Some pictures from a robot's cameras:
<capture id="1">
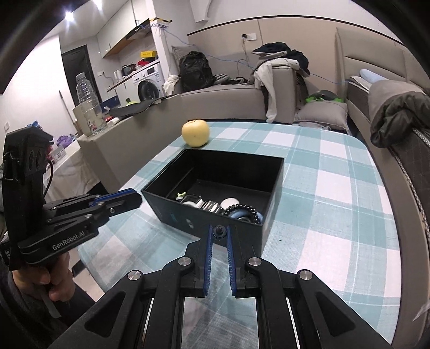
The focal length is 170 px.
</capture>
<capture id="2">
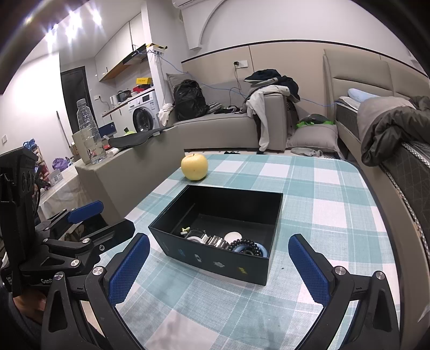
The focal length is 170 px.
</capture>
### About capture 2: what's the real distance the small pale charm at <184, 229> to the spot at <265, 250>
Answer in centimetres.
14.1 cm

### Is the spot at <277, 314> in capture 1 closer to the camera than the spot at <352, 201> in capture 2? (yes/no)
Yes

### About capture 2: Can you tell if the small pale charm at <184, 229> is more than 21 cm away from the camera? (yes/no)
Yes

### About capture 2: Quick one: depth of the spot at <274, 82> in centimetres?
114.5 cm

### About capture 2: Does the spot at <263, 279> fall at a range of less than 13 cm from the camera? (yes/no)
No

